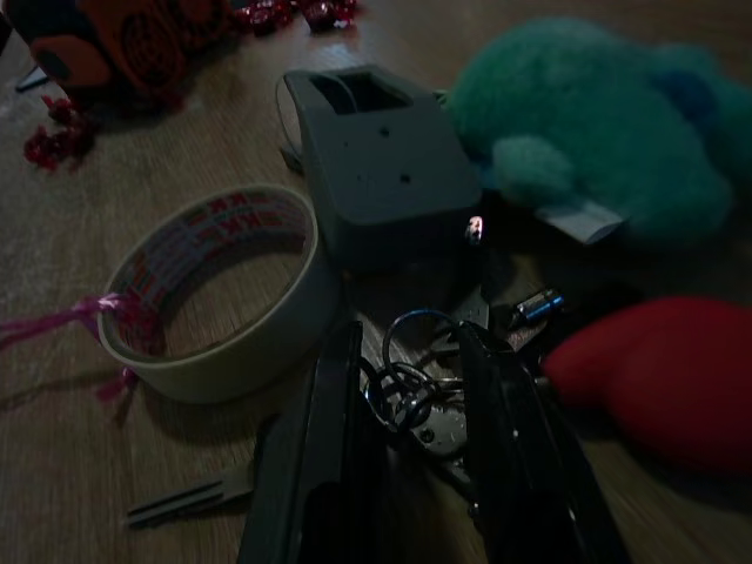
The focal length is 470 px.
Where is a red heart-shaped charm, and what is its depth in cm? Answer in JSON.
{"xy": [665, 377], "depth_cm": 9.8}
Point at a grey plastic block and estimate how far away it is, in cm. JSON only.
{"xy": [377, 159], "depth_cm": 14.5}
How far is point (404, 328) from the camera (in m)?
0.15
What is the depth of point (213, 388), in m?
0.14
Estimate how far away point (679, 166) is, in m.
0.12
